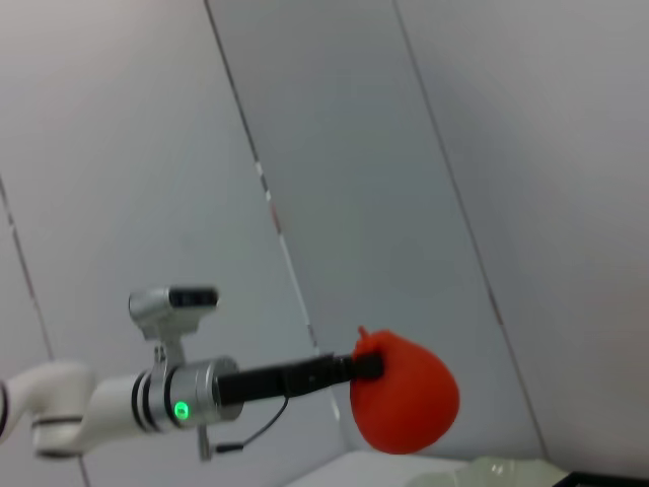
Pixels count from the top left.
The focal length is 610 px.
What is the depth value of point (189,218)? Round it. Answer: Roughly 99cm.
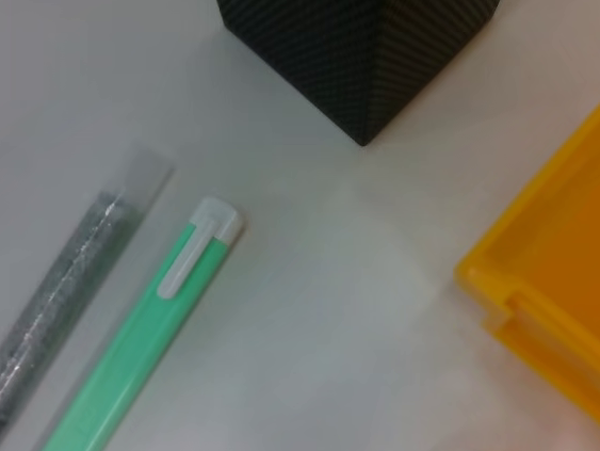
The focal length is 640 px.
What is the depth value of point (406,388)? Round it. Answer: Roughly 21cm.
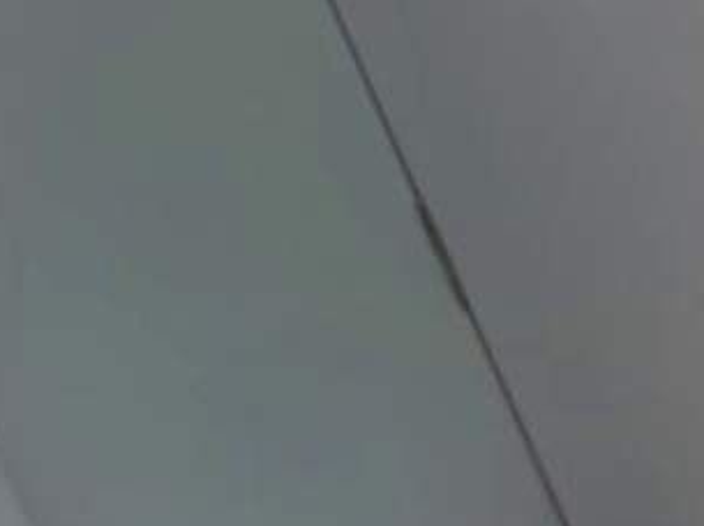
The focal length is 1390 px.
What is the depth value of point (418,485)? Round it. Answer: Roughly 59cm.
